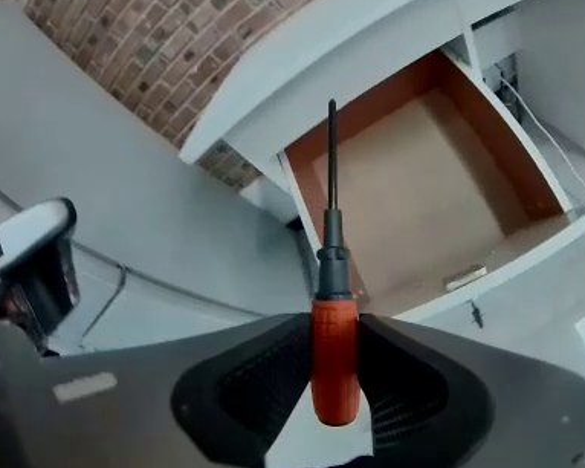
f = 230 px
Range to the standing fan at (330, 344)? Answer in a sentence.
I can't spot any standing fan.
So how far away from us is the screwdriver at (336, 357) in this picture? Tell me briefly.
10.1 centimetres or so.
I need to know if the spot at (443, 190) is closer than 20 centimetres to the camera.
Nope.
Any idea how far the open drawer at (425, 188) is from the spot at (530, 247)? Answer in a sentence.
It's about 19.8 centimetres.
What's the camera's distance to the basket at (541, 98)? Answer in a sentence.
I can't find the basket in this picture.
